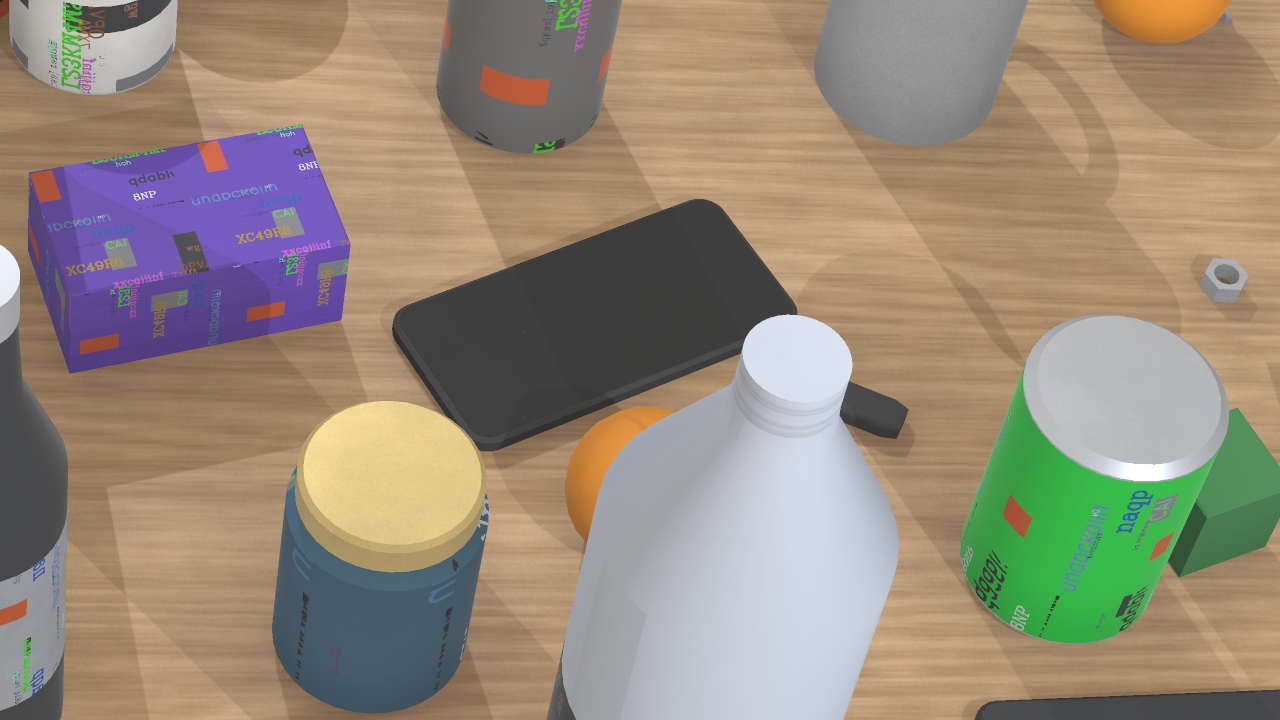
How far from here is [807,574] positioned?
930 mm

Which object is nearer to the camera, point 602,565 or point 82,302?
point 602,565

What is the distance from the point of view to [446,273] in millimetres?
1310

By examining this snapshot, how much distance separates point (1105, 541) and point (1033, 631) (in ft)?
0.21

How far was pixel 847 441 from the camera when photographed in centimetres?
93.1

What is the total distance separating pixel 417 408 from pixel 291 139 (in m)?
0.18

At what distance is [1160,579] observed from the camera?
1268 mm

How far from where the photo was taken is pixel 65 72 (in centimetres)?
132.6

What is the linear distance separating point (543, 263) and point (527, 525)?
0.395ft

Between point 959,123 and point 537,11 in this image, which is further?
point 959,123

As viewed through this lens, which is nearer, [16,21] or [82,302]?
[82,302]

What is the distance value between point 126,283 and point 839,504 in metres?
0.39

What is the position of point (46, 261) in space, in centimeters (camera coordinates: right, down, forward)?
(-22.1, -3.7, 125.2)

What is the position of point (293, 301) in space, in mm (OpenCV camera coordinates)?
(-130, -22, 1267)

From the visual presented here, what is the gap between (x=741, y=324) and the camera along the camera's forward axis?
1.30 m

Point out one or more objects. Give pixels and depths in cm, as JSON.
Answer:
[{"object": "phone", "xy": [589, 323], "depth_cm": 129.4}, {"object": "bottle", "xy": [735, 552], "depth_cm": 92.5}]

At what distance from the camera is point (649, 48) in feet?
4.60

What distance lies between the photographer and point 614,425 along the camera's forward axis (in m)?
1.21
